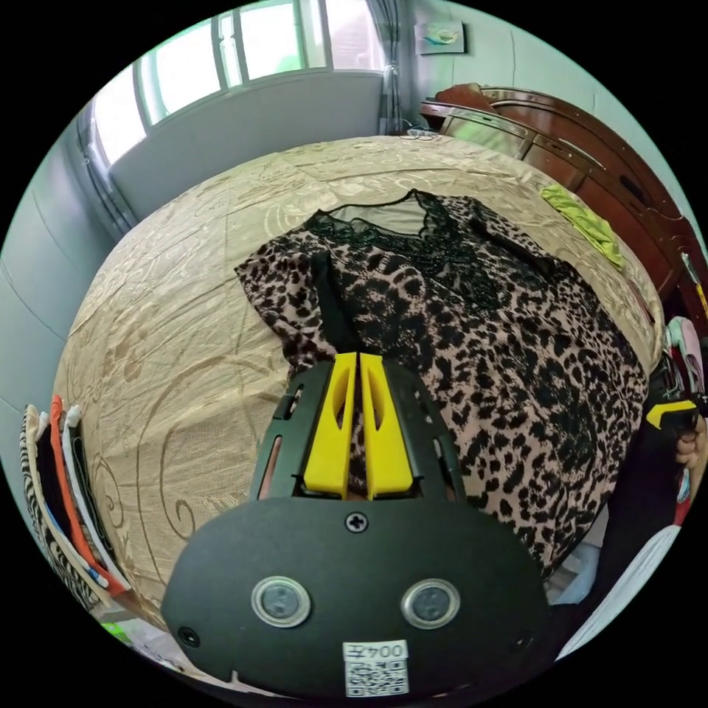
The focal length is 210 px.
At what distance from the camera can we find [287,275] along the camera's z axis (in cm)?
27.3

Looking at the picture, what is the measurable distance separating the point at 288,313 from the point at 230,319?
10.0cm

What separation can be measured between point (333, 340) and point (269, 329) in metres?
0.092

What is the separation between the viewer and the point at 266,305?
25.6 centimetres

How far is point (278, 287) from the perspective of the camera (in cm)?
26.7

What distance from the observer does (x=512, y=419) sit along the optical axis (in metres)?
0.176

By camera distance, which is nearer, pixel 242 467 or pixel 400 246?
pixel 242 467

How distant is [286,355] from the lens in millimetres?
230

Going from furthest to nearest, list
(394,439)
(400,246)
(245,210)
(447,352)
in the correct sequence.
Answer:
(245,210), (400,246), (447,352), (394,439)

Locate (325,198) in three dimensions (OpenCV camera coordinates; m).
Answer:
(-0.080, -0.389, 0.409)

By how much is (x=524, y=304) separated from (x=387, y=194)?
0.403 m

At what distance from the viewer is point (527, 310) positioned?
0.248 meters

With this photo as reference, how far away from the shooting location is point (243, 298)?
280mm

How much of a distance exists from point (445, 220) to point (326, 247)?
0.258 meters

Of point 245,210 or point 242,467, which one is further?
point 245,210

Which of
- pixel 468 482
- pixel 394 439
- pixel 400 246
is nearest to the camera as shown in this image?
pixel 394 439

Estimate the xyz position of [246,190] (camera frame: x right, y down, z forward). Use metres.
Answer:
(-0.398, -0.603, 0.526)

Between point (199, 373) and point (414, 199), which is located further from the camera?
point (414, 199)

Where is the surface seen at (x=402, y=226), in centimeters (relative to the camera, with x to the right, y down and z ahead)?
(8.2, -25.5, 34.2)

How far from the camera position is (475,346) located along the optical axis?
210 millimetres

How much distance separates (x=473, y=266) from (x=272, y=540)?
38.9cm

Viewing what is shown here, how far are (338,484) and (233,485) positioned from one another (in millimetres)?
194

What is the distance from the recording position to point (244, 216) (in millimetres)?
414
